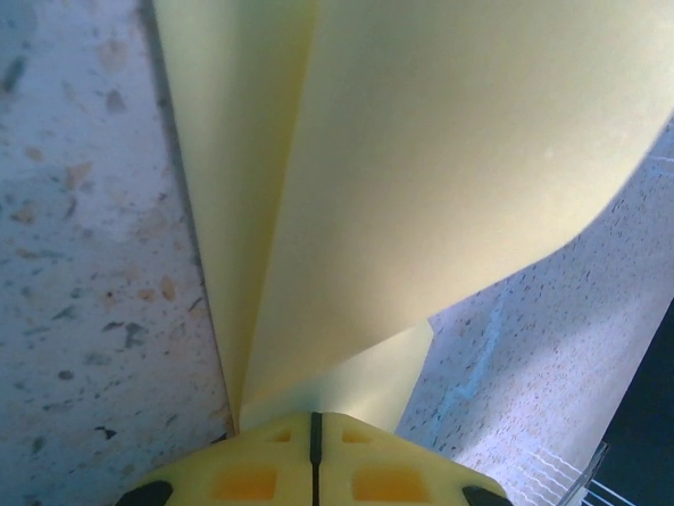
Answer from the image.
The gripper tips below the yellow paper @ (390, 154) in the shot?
yes

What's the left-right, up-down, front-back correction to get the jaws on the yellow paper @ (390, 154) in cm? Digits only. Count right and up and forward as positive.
1.2, 5.7, 0.5

